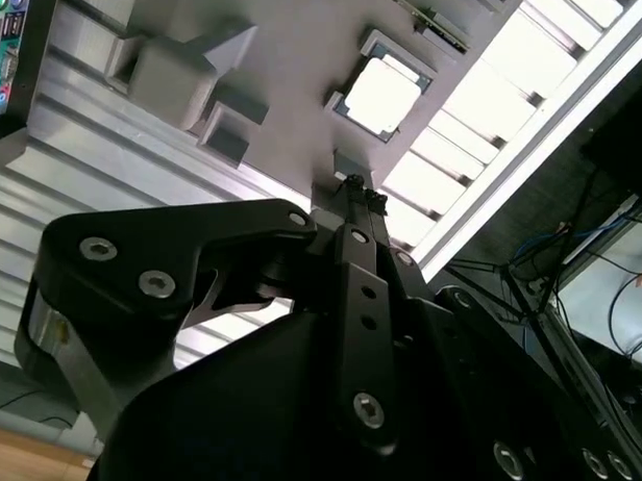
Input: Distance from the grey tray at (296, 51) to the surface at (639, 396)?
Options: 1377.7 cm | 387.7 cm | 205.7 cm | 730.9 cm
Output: 205.7 cm
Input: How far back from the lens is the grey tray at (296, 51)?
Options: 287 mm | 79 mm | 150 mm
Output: 287 mm
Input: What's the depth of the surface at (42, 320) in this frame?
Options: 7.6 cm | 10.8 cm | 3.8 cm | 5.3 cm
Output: 7.6 cm
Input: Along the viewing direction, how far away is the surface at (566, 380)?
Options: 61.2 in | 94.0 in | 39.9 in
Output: 39.9 in
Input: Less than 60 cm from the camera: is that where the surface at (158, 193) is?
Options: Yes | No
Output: Yes
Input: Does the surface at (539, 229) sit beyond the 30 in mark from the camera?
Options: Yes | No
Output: Yes
